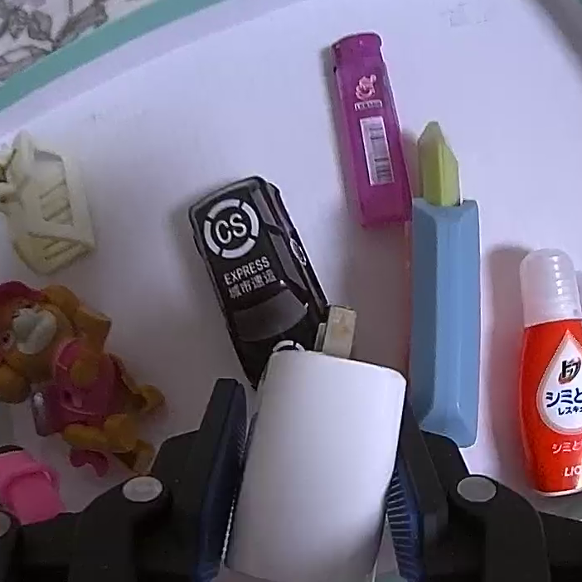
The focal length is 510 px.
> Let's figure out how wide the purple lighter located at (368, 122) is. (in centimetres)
Somewhere near 2.1 cm.
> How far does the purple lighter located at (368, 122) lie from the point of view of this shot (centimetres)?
17.1 cm or so.
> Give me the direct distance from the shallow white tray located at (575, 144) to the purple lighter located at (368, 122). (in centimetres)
7.8 cm or so.
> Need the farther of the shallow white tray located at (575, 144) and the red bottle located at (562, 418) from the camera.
My answer is the shallow white tray.
